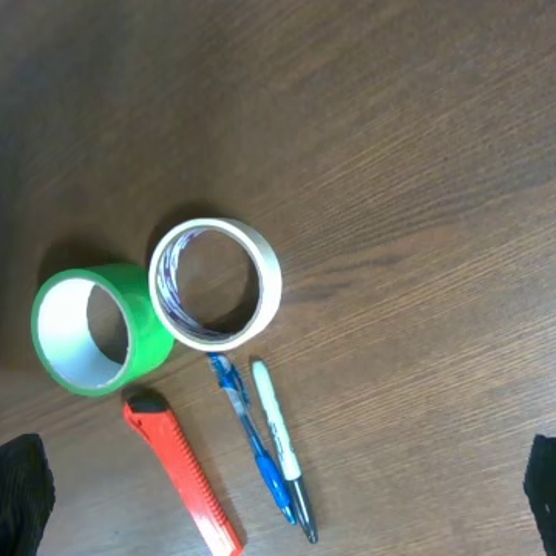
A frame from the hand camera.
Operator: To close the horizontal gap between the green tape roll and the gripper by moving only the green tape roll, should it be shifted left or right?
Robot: Right.
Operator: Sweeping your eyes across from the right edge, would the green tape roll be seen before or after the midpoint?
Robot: After.
